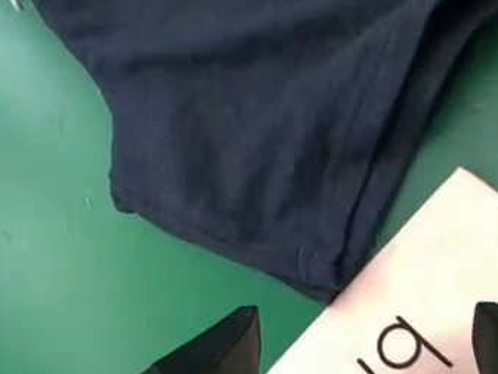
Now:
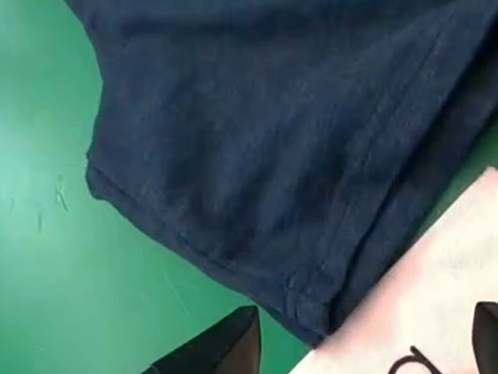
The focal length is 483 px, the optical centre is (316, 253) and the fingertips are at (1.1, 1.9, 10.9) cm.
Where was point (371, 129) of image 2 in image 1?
[347, 116]
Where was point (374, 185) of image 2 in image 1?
[356, 161]
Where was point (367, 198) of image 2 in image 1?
[351, 174]
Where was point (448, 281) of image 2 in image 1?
[428, 260]
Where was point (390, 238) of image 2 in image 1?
[375, 206]
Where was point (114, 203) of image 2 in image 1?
[140, 212]
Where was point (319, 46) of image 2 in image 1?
[295, 59]
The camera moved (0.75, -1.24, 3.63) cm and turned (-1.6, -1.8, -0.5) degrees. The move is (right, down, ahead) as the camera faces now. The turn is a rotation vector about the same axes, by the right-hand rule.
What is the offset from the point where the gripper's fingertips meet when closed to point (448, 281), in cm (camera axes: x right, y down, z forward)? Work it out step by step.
Match in image 1: (428, 260)
Lens distortion: small
With the camera's turn undone = (428, 260) rotated by (1.6, 1.8, 0.5) degrees = (444, 248)
Disparity in y = 248 - 281 = -33 px
Pixels from centre = 248 - 253 = -5 px
Depth = (focal length · move down - pixels from centre · move ahead) / disparity = (483 · (-1.24) - (-5) · 3.63) / (-33) = (-598.92 - (-18.15)) / (-33) = -580.77 / (-33) = 17.6 cm
Right of the camera = (x - centre x) · depth / focal length = (448 - 316) · 17.6 / 483 = 4.8 cm
Down from the camera = (y - centre y) · depth / focal length = (281 - 253) · 17.6 / 483 = 1.0 cm
Offset = (right, down, depth) - fingertips = (4.8, 1.0, 17.6) - (1.1, 1.9, 10.9) = (3.7, -0.9, 6.7) cm
Would closing now pinch that exact spot? no
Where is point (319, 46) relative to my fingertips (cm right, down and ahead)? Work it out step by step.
Match in image 1: (295, 59)
Lens distortion: small
With the camera's turn undone = (295, 59) rotated by (1.6, 1.8, 0.5) degrees = (312, 43)
Disparity in x = 312 - 319 = -7 px, too small to triangulate
Depth ≈ 20.7 cm
Right of the camera = (x - centre x) · depth / focal length = (319 - 316) · 20.7 / 483 = 0.1 cm
Down from the camera = (y - centre y) · depth / focal length = (46 - 253) · 20.7 / 483 = -8.9 cm
Offset = (right, down, depth) - fingertips = (0.1, -8.9, 20.7) - (1.1, 1.9, 10.9) = (-1.0, -10.8, 9.8) cm
Would closing now pinch that exact spot? no
